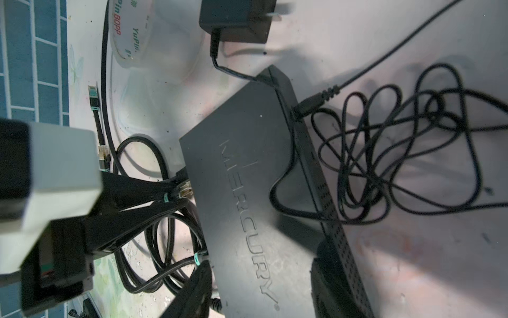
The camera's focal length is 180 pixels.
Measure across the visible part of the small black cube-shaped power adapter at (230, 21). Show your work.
Physical size: about 5.3 cm
Edge pixels: (199, 21), (271, 21)
Apparent size = 271 - 199 = 72 px
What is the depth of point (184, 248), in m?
0.207
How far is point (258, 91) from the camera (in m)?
0.106
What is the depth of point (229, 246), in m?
0.118
